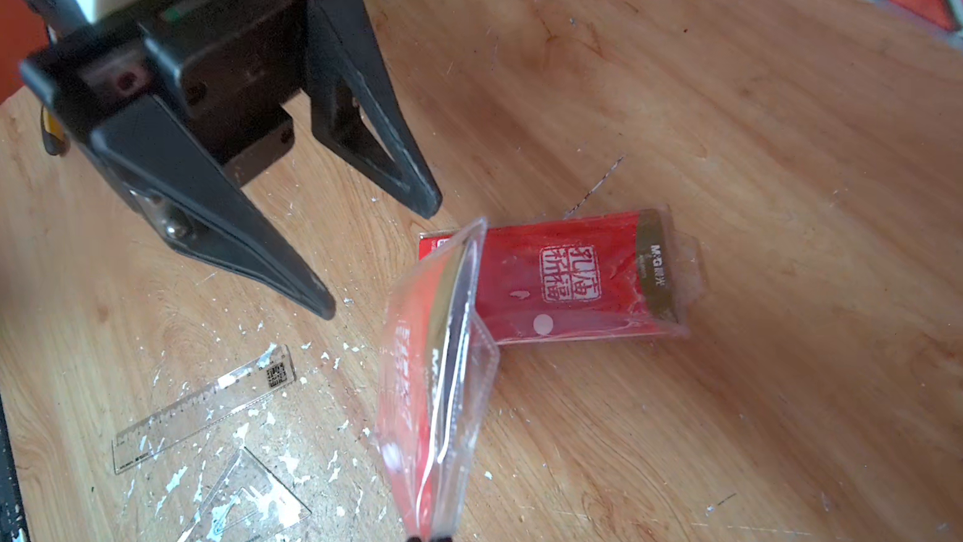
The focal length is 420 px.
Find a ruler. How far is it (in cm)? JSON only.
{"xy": [250, 382], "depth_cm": 30.6}
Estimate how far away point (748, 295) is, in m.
0.240
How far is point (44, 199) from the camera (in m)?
0.422
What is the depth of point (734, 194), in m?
0.256
